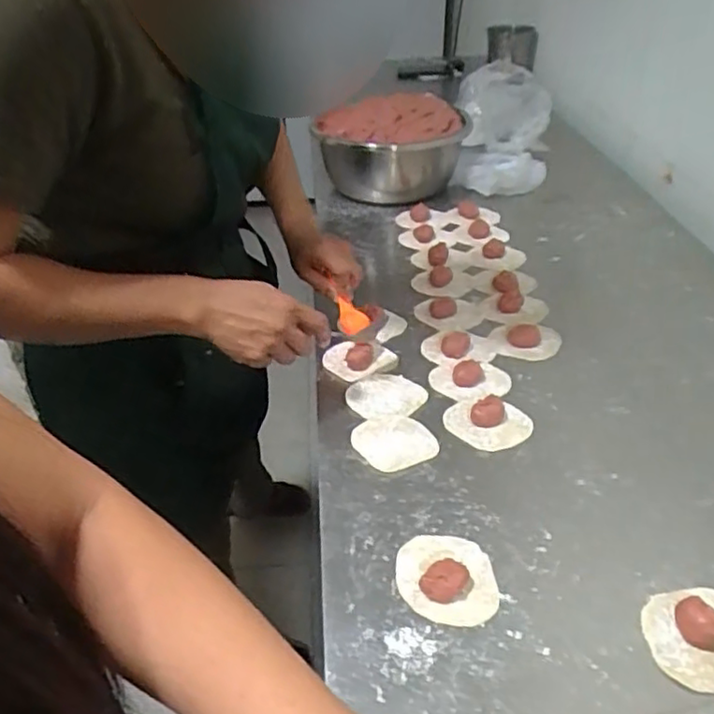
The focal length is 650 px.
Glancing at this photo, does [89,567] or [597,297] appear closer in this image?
[89,567]

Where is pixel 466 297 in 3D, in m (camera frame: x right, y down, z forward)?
(0.155, -0.085, 0.921)

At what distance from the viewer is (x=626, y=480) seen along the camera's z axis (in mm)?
616

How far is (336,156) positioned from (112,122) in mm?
718

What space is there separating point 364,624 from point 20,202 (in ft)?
1.435

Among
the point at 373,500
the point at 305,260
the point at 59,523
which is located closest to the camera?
the point at 59,523

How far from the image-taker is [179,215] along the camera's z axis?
660 mm

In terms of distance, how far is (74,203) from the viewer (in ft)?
1.947

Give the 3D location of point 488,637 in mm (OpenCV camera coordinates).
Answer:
(101, 216, 500)

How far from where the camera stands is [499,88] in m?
1.347

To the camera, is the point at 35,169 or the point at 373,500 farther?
the point at 373,500

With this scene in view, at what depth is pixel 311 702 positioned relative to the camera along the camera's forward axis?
31.8cm

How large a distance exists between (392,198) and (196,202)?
571 mm

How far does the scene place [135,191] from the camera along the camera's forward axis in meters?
0.623

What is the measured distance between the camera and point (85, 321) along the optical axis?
0.576 meters

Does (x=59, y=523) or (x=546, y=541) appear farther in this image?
(x=546, y=541)

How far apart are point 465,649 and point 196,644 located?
25.1 cm

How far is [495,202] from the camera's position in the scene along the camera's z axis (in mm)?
1192

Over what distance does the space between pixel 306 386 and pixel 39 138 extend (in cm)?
159.8

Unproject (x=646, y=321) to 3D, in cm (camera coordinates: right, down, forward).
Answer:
(36.8, -4.5, 82.9)

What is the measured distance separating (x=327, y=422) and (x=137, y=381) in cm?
23.7

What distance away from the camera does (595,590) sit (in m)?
0.530

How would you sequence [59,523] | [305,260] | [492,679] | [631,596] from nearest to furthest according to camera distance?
[59,523] → [492,679] → [631,596] → [305,260]
